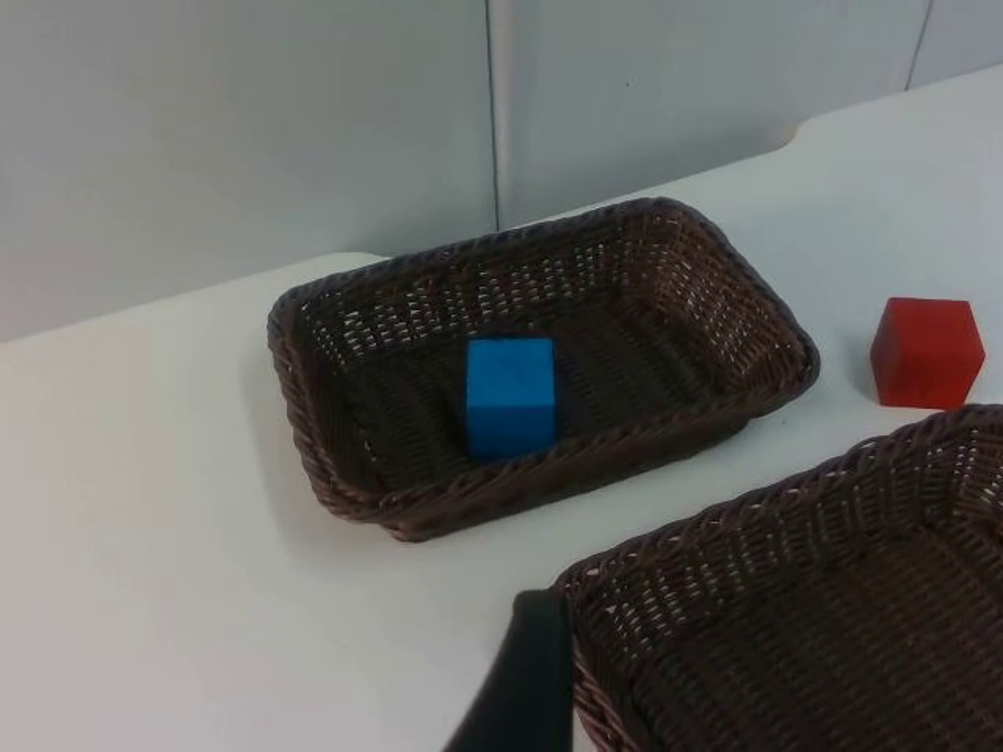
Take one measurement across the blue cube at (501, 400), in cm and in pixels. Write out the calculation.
Physical size ≈ 5.1 cm
Opposite edges: (464, 400), (557, 400)
Apparent size = 557 − 464 = 93 px
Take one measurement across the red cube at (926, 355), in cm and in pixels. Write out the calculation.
Physical size ≈ 6.7 cm
Opposite edges: (924, 407), (929, 299)
Apparent size = √((929 − 924)² + (407 − 299)²) = 108 px
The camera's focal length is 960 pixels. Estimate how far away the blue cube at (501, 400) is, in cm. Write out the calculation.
Distance from the camera = focal length × physical size / apparent size = 960 × 5.1 / 93 = 52.6 cm
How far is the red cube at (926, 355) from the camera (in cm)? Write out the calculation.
Distance from the camera = focal length × physical size / apparent size = 960 × 6.7 / 108 = 59.6 cm
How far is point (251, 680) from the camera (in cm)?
49.1
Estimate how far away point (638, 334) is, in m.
0.638
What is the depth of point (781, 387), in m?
0.529
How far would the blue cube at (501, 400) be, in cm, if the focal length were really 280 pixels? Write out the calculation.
Distance from the camera = focal length × physical size / apparent size = 280 × 5.1 / 93 = 15.4 cm
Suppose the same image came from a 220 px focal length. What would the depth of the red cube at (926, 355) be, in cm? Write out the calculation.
Distance from the camera = focal length × physical size / apparent size = 220 × 6.7 / 108 = 13.6 cm
